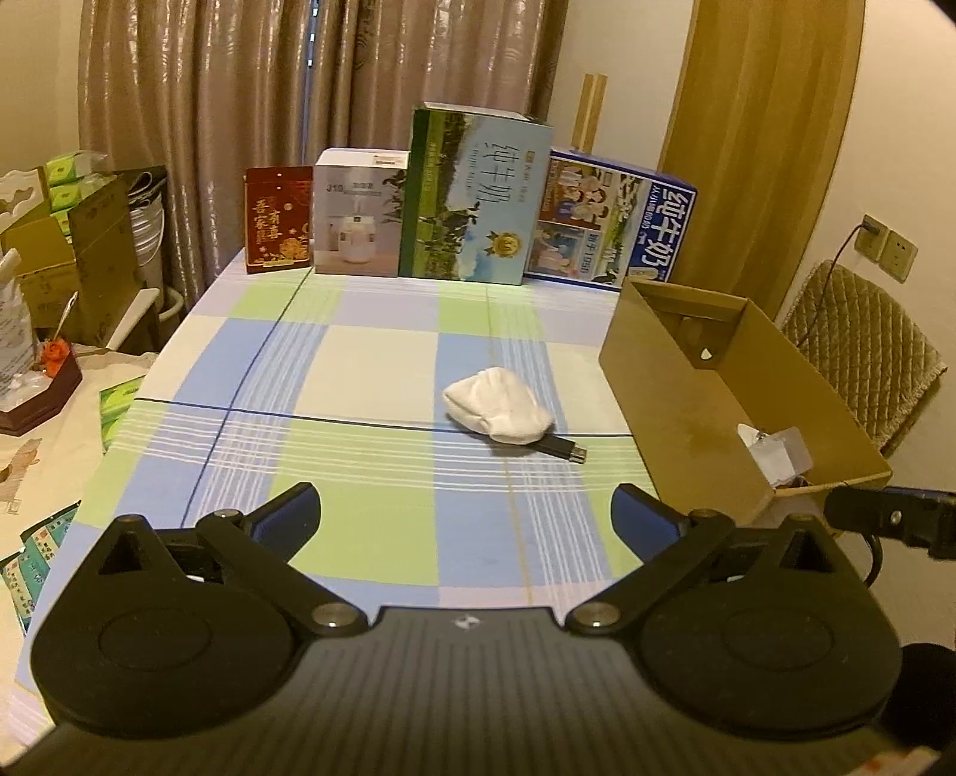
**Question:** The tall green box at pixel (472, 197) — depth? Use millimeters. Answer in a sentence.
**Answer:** The tall green box at pixel (472, 197) appears at a camera distance of 624 mm.

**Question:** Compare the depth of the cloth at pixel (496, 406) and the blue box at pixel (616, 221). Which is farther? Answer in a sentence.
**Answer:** As for the cloth at pixel (496, 406) and the blue box at pixel (616, 221), the farther away is the blue box.

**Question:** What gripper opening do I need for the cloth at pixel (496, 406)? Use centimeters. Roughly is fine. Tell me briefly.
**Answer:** The width of the cloth at pixel (496, 406) is 9 cm.

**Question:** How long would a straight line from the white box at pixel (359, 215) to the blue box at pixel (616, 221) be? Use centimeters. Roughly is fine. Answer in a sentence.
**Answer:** The vector from the white box at pixel (359, 215) to the blue box at pixel (616, 221) has a length of 42 cm.

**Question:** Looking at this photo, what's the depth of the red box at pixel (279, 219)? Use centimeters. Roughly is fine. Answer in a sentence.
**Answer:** The red box at pixel (279, 219) is at a depth of 61 cm.

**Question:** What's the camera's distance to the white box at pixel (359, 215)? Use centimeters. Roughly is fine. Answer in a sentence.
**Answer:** The white box at pixel (359, 215) is at a depth of 62 cm.

